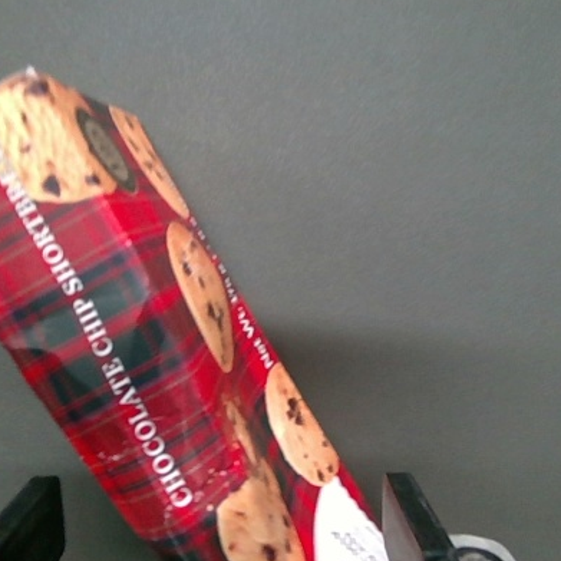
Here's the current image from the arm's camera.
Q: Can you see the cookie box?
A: yep
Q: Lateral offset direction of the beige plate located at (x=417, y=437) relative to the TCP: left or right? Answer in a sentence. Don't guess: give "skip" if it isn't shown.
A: skip
